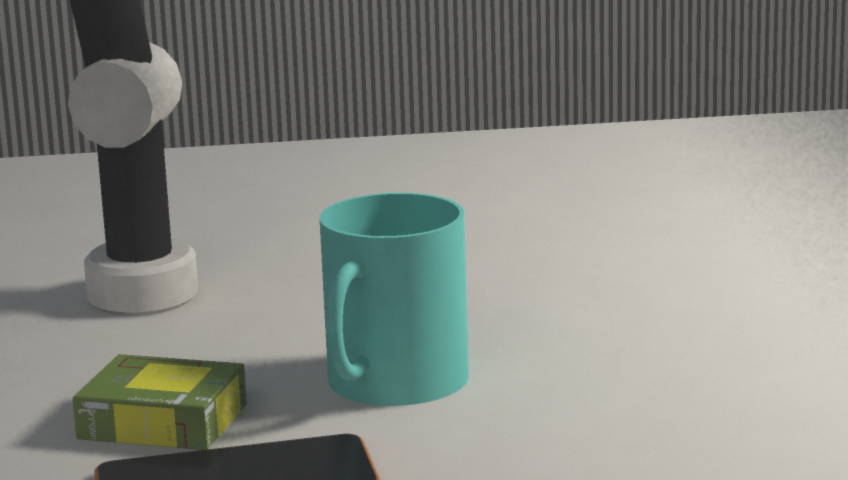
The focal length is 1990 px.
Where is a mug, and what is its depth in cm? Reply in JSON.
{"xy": [395, 298], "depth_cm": 121.2}
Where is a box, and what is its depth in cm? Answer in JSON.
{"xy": [160, 401], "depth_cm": 118.1}
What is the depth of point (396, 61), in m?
3.431
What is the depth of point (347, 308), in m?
1.225
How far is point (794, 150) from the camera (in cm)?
172.9
